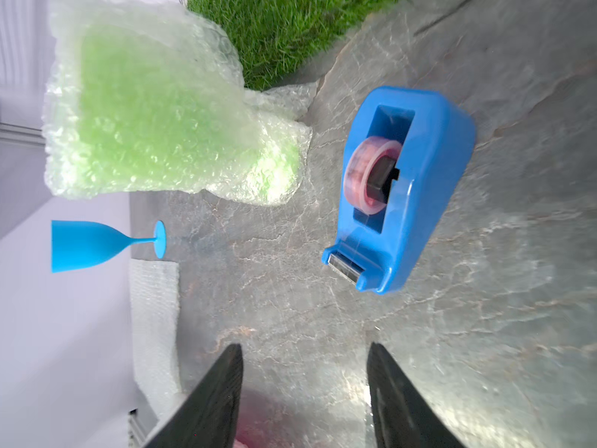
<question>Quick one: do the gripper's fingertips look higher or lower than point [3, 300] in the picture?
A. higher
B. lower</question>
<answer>B</answer>
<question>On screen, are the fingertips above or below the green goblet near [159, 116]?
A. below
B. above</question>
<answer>A</answer>
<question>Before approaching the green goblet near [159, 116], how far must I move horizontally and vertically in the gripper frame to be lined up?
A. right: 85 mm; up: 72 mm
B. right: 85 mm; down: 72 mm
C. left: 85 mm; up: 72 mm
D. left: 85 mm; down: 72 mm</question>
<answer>C</answer>
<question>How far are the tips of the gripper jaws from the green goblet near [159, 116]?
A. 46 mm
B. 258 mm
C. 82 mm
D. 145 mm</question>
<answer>D</answer>
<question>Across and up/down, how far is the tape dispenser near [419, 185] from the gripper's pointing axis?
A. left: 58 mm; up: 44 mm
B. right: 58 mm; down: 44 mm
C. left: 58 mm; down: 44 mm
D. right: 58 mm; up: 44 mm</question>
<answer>D</answer>
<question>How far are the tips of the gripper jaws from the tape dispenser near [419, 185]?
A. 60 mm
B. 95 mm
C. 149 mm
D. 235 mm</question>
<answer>B</answer>
